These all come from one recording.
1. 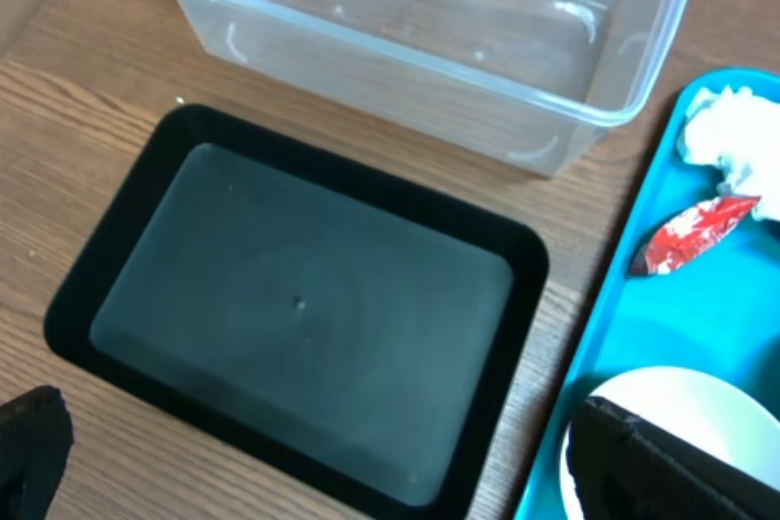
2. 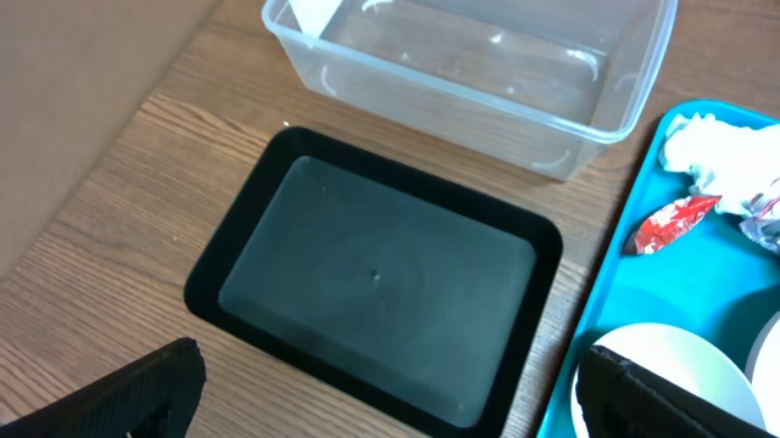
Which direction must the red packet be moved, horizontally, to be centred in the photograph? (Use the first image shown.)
left

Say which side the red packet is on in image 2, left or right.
right

